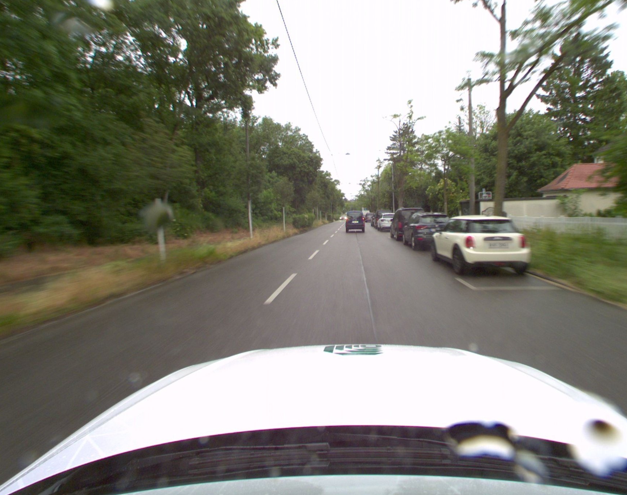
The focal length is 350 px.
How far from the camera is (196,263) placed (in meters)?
11.7

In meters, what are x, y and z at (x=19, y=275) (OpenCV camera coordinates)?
(-7.96, 0.67, 10.70)

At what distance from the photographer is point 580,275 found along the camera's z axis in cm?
631

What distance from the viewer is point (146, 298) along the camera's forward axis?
7569 millimetres

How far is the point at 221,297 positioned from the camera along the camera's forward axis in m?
7.07

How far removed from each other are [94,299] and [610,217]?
49.4 feet

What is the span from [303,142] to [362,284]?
7074 cm

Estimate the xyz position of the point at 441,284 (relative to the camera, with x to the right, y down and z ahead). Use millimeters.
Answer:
(2689, 748, 7205)

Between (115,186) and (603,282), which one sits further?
(115,186)

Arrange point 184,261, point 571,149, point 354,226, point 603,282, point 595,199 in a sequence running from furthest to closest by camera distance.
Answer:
1. point 571,149
2. point 354,226
3. point 595,199
4. point 184,261
5. point 603,282

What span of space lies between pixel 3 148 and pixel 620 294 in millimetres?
17573

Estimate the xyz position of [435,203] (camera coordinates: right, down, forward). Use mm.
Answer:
(12185, -4314, 33570)

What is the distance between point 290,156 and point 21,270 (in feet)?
182

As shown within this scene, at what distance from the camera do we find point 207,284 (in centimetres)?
880

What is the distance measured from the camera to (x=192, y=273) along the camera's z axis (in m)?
11.0

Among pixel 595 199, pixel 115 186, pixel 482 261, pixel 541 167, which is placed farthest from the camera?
pixel 541 167

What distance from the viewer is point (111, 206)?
688 inches

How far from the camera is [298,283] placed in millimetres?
7831

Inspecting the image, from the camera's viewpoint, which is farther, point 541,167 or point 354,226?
point 541,167

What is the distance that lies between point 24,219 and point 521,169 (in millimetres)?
36178

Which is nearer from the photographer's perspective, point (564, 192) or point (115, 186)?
point (115, 186)

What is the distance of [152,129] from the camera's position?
34.3ft

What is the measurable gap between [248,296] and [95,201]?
41.7ft
